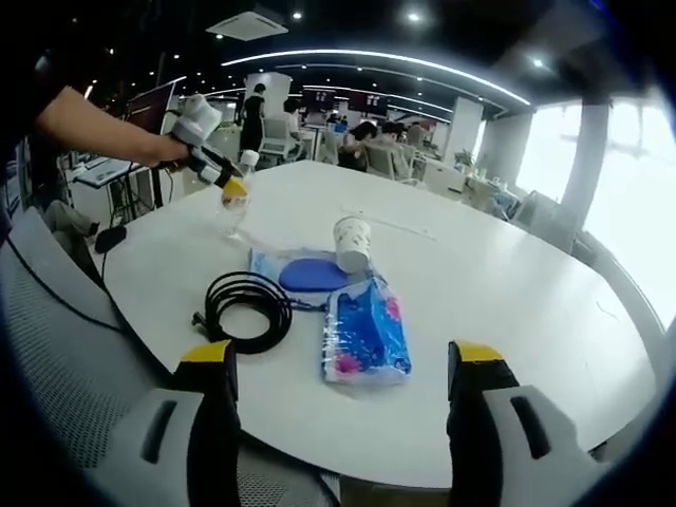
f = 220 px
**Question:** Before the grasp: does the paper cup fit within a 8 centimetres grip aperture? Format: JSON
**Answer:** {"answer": true}

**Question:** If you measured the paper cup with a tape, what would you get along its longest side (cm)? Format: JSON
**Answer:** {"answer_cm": 9.9}

